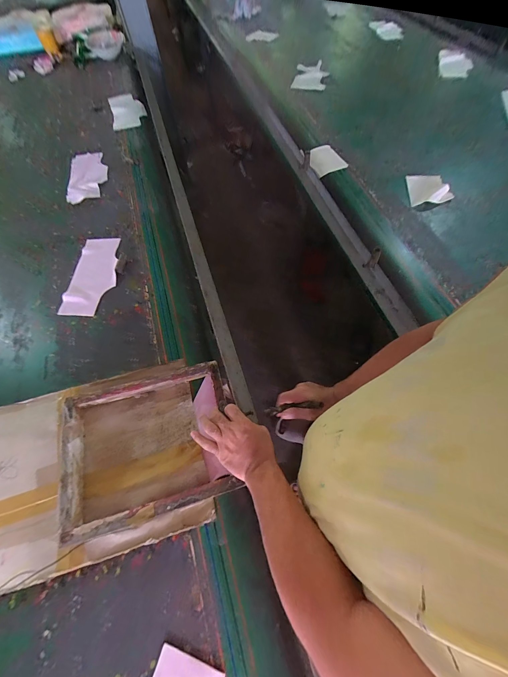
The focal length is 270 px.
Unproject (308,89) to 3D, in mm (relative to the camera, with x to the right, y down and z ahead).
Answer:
(300, -1365, 1474)

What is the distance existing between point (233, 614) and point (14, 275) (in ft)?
3.280

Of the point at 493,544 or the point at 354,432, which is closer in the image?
the point at 493,544

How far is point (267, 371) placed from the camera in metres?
1.581

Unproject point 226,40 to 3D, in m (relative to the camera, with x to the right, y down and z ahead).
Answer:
(-0.164, -1.779, 1.608)

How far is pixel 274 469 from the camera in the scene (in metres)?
0.468

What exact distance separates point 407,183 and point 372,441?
3.023 feet

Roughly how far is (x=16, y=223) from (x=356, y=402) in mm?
1154

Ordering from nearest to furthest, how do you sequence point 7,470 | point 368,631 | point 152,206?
point 368,631 < point 7,470 < point 152,206

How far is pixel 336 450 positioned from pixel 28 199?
124.2cm

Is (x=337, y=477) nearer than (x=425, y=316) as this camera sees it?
Yes

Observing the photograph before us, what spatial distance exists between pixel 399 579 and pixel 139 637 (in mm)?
486

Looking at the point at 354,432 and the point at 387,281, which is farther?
the point at 387,281

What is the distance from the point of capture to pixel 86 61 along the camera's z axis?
142.6 cm

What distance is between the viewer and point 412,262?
2.482 feet

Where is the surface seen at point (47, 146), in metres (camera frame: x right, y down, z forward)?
(-0.834, -0.778, 1.092)

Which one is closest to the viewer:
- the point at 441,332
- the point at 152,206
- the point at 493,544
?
the point at 493,544

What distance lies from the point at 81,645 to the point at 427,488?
2.035 feet

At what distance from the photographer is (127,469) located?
54.6cm

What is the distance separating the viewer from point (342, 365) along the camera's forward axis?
5.021ft

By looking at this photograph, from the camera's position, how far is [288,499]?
41.0 cm

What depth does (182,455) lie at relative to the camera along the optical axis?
0.555 metres

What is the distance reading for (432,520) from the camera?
0.208 m
